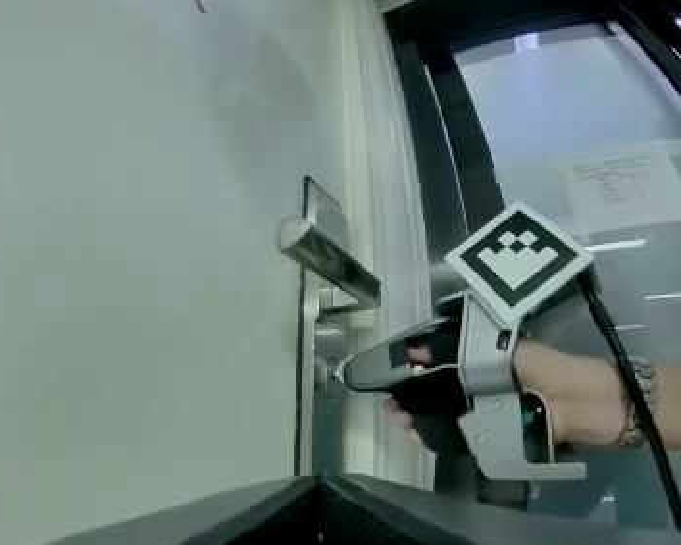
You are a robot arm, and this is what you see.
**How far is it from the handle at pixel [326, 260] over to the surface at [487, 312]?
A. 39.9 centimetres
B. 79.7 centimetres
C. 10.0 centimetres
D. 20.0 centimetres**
C

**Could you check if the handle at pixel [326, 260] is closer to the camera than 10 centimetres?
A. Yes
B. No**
B

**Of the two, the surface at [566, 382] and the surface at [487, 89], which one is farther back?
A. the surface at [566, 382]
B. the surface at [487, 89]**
B

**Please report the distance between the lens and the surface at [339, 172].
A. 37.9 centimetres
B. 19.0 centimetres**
A

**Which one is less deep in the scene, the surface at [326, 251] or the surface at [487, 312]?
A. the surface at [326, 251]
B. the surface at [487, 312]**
B

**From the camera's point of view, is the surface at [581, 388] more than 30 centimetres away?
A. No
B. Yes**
A

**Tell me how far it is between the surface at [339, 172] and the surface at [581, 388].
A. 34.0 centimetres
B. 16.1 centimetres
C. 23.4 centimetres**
A

